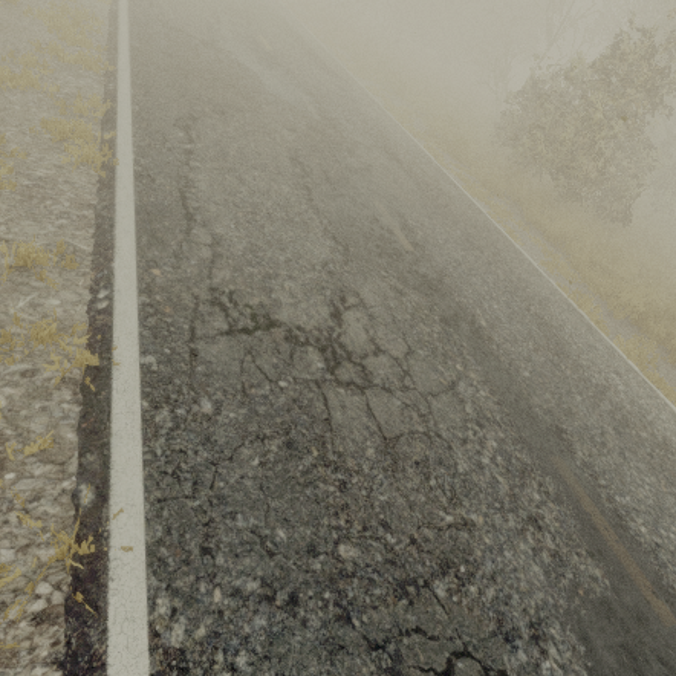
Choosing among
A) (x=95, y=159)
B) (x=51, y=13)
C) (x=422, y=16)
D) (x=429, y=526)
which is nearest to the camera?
(x=429, y=526)

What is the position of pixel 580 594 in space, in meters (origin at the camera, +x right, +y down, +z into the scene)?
(1.76, 1.84, 3.47)

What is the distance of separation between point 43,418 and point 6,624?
1173 millimetres

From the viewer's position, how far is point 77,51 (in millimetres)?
8179

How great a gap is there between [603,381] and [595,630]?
3.84 m

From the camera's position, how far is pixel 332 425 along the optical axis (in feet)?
12.6

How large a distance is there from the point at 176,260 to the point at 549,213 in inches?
456

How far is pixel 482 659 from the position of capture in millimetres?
2880

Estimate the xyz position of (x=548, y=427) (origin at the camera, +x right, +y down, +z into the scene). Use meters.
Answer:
(2.18, 0.91, 4.89)

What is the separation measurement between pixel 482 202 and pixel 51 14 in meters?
9.33

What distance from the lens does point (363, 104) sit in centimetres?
1352

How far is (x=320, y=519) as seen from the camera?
10.5ft

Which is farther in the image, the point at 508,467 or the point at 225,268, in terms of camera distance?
the point at 225,268

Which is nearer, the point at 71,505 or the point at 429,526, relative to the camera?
the point at 71,505

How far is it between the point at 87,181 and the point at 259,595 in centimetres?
459

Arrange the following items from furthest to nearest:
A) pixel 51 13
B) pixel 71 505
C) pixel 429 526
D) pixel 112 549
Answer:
1. pixel 51 13
2. pixel 429 526
3. pixel 71 505
4. pixel 112 549

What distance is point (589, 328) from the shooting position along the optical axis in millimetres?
7817

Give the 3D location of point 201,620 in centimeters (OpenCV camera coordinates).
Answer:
(-66, 140, 260)

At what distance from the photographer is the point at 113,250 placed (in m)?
4.55

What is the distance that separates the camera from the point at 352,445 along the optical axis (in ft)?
12.3

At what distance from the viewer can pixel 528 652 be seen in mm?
3003

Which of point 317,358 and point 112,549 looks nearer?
point 112,549
